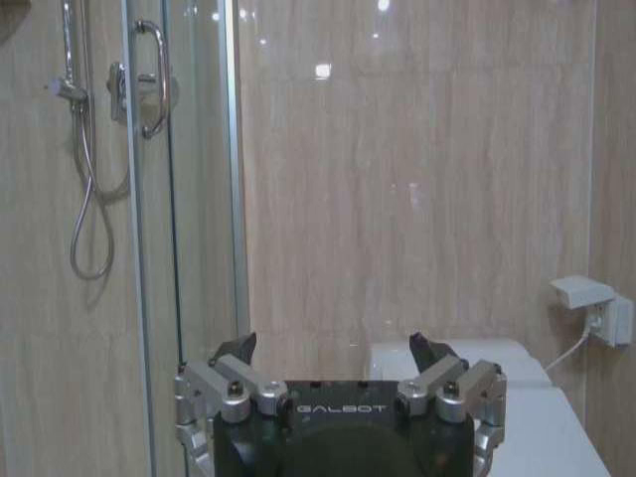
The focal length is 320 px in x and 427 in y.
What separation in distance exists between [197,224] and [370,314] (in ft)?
1.77

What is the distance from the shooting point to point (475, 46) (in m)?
0.96

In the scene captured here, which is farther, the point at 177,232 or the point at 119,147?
the point at 119,147

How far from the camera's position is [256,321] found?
100.0 centimetres

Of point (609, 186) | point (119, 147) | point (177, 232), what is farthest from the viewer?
point (119, 147)

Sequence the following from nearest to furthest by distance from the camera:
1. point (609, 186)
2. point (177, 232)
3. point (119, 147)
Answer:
1. point (177, 232)
2. point (609, 186)
3. point (119, 147)

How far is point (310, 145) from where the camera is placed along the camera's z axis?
1.00 meters

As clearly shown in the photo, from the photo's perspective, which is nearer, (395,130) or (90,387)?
(395,130)

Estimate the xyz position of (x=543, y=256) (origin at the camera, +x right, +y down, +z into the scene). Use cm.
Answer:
(69.2, 3.8, 97.7)

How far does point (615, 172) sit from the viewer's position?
88.0cm

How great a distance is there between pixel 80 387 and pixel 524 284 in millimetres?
1462

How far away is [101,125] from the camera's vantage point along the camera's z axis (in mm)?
1040

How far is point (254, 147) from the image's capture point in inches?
39.60

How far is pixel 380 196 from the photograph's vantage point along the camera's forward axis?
3.235ft

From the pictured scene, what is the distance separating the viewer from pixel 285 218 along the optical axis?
1000mm

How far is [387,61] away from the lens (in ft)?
3.21

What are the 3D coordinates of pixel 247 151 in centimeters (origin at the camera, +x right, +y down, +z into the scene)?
(-22.1, -20.9, 100.8)

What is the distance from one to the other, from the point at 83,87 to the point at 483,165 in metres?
1.26

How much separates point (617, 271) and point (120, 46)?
1.54 m

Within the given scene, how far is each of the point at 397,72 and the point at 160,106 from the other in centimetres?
68.2

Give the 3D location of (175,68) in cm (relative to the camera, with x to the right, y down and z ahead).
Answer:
(-30.2, -27.4, 67.9)

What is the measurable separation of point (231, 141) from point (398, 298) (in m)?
0.62
